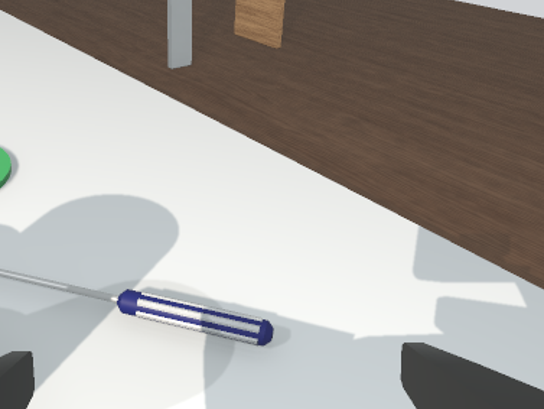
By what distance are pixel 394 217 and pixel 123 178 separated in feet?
0.529

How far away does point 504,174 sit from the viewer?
199.8 cm

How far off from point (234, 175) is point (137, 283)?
0.395 ft

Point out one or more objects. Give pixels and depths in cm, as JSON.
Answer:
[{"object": "screwdriver", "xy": [162, 310], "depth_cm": 23.4}]

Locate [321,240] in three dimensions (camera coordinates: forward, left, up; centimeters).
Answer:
(30.7, -2.5, -1.9)

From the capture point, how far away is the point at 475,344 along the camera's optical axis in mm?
249

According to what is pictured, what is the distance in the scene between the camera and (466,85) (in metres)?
2.773

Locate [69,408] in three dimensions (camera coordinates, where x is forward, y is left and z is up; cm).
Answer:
(19.8, 7.2, -7.3)

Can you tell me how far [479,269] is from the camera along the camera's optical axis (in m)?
0.297

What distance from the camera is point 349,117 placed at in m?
2.340

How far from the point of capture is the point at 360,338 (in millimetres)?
245

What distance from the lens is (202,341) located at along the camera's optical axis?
0.768ft

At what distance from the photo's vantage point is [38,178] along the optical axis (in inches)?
13.36
